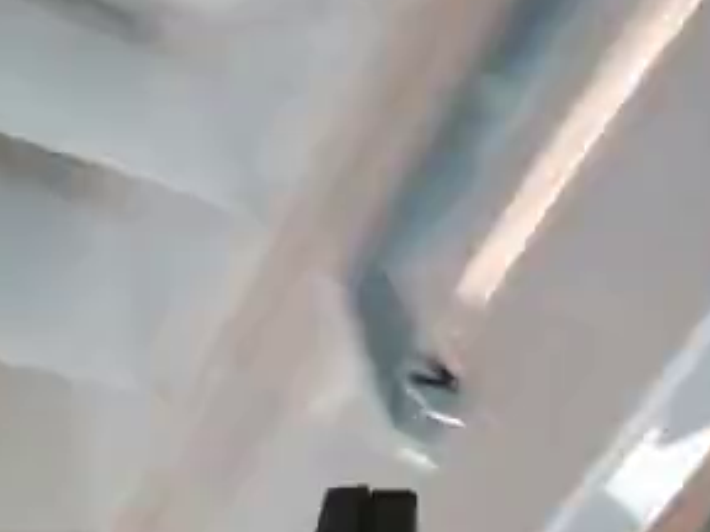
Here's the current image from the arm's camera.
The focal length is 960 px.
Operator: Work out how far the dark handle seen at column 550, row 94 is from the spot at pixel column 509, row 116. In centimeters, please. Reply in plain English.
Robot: My estimate is 1.2 cm.
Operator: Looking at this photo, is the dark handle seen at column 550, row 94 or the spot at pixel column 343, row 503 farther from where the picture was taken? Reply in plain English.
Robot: The dark handle seen at column 550, row 94 sits farther back.
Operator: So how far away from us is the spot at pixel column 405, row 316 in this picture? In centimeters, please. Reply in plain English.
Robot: Roughly 25.5 cm.
